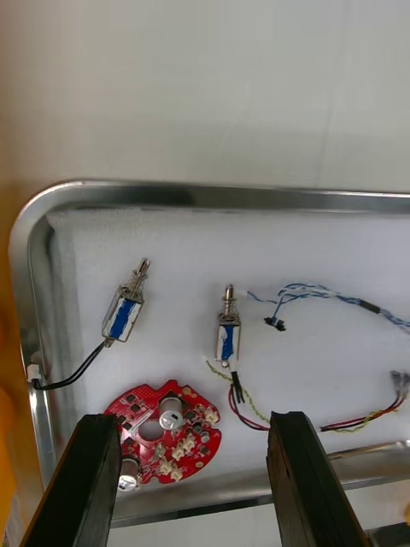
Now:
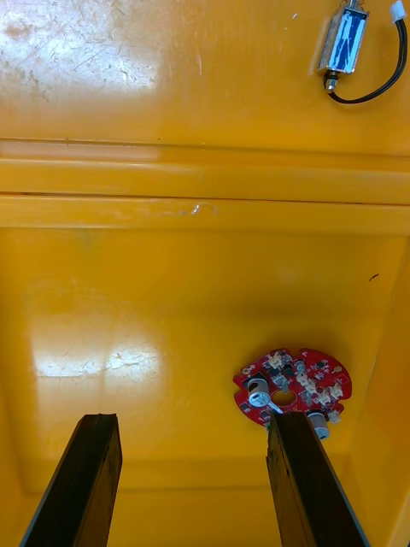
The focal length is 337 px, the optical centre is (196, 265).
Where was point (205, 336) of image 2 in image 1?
out of view
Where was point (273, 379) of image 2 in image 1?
out of view
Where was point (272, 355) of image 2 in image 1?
out of view
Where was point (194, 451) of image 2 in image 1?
out of view
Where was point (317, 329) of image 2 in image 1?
out of view
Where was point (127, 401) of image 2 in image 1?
out of view
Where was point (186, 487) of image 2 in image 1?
out of view
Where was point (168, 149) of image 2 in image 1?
out of view
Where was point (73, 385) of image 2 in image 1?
out of view
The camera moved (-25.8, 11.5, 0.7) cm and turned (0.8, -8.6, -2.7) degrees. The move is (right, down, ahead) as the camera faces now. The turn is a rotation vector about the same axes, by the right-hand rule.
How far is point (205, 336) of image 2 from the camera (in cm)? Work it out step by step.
Match in image 1: out of view, so can't triangulate
Depth ~ 25.5 cm
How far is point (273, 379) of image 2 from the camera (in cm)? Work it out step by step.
Match in image 1: out of view, so can't triangulate
Depth ~ 26.1 cm
